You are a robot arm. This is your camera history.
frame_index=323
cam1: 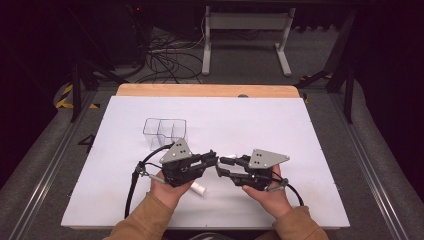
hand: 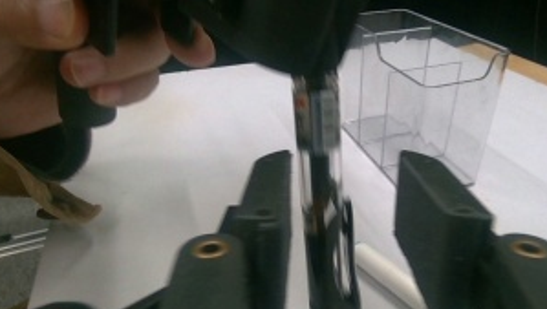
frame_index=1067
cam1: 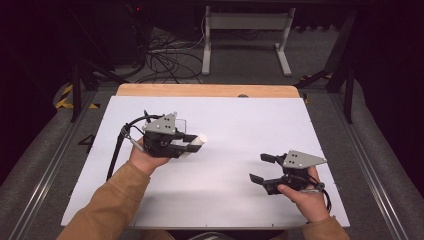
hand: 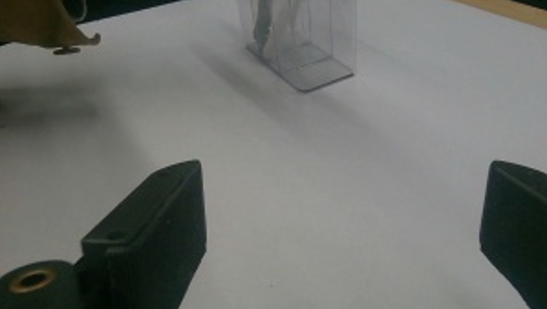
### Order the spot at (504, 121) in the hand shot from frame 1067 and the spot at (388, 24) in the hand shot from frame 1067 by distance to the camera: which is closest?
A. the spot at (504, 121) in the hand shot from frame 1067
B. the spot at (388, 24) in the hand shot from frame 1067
A

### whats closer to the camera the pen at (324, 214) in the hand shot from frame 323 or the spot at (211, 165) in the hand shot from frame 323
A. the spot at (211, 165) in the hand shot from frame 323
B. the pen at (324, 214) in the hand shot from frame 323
B

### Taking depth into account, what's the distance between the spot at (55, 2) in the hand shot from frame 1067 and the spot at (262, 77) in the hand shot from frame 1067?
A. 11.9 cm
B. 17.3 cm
B

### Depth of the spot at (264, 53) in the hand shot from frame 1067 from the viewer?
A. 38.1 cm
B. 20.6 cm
A

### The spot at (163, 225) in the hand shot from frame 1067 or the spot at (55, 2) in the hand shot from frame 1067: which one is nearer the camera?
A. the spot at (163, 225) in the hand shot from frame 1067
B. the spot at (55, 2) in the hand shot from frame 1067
A

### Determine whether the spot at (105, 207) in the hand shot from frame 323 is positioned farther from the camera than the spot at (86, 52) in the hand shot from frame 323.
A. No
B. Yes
B

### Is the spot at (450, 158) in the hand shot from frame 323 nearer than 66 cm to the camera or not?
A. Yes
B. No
A

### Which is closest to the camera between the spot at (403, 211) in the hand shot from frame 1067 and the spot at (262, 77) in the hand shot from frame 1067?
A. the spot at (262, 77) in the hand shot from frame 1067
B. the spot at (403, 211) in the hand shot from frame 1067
B

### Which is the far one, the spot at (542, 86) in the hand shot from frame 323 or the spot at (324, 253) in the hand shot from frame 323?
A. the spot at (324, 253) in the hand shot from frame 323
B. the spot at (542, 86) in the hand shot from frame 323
B

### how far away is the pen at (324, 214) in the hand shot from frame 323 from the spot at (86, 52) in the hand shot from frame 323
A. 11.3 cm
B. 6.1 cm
A

